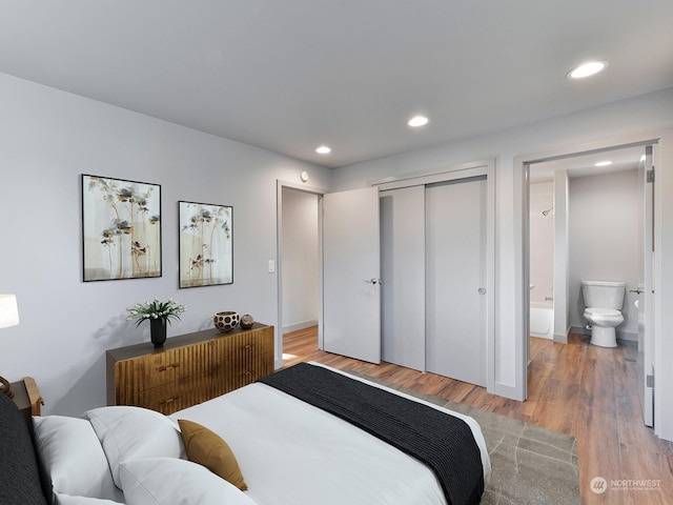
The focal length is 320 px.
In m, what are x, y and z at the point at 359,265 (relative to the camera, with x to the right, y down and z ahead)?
(0.28, 0.16, 3.92)

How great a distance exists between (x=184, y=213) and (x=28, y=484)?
91.9 inches

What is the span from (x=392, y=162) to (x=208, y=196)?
2124 mm

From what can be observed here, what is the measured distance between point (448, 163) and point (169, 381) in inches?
127

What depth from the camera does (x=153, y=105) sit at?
8.02 feet

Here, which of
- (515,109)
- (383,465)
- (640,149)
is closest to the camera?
(383,465)

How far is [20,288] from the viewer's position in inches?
80.6

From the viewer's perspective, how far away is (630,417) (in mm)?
2539

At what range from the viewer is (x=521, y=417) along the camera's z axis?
258 cm

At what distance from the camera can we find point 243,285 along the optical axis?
3320mm

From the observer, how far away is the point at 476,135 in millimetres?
3100

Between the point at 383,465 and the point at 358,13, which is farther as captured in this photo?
the point at 358,13

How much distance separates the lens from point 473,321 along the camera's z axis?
326 centimetres

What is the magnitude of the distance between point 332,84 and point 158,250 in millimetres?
1938

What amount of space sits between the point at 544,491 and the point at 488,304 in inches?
61.4

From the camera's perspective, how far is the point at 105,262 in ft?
7.87

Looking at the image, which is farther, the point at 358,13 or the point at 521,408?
the point at 521,408

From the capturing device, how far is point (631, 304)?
462cm

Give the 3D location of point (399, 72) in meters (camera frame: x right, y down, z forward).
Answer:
(0.39, -1.13, 1.98)

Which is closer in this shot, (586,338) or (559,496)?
(559,496)

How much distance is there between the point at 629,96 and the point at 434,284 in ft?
7.25

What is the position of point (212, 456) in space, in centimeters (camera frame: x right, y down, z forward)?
(-44, 72, 112)

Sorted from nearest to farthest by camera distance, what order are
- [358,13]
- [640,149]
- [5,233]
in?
[358,13]
[5,233]
[640,149]
